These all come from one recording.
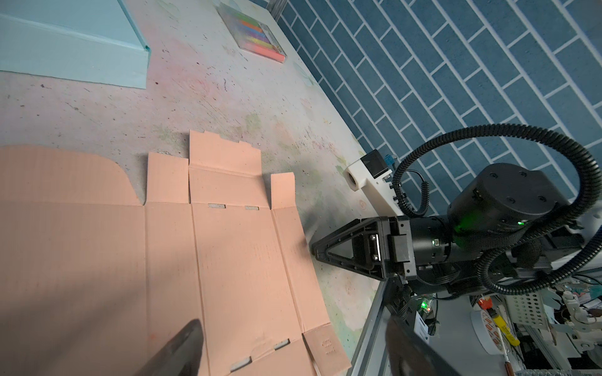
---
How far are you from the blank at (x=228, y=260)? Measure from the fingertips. That's about 14.1 centimeters.
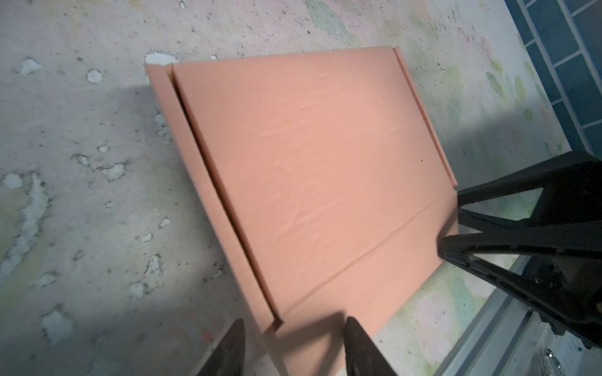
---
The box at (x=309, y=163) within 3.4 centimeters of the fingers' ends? Nope.
